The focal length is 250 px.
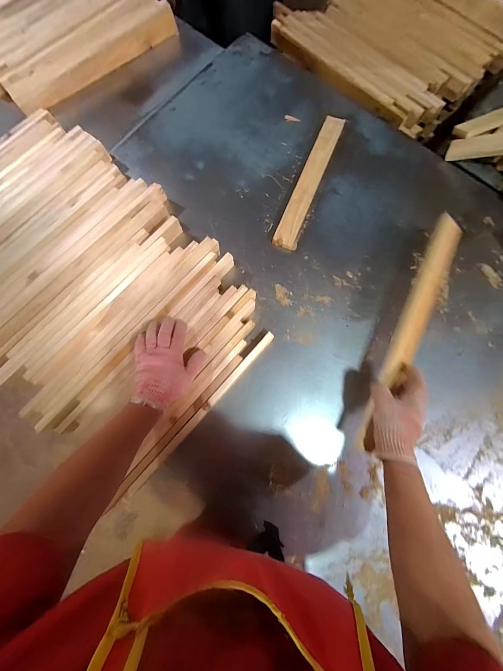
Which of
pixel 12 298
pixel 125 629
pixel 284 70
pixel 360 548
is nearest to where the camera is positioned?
pixel 125 629

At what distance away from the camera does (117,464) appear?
14.48 inches

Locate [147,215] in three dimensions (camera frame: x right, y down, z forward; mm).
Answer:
(-244, -280, 589)

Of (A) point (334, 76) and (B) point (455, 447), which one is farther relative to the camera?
(A) point (334, 76)

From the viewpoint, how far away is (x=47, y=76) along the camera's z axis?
0.69 meters

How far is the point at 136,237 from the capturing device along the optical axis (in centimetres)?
57.5

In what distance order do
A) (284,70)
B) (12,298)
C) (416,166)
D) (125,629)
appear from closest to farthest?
1. (125,629)
2. (12,298)
3. (416,166)
4. (284,70)

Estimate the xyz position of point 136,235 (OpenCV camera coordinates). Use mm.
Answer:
(-262, -229, 577)

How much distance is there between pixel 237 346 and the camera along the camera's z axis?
52.2cm

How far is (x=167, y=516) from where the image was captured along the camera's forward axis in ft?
4.07

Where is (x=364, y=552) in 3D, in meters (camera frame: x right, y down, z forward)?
(0.226, 0.434, 0.504)

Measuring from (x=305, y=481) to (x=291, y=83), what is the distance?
3.436ft

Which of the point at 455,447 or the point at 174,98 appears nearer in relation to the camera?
the point at 455,447

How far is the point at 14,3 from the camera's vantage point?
27.60 inches

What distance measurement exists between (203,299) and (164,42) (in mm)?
849

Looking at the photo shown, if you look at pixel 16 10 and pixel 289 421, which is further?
pixel 16 10

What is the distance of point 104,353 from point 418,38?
4.334 ft

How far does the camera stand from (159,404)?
455mm

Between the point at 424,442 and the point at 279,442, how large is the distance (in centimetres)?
30.9

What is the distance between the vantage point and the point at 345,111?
0.69 meters

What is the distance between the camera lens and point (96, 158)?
613 mm

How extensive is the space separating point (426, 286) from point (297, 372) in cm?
31.6

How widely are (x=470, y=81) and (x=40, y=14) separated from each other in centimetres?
125.8
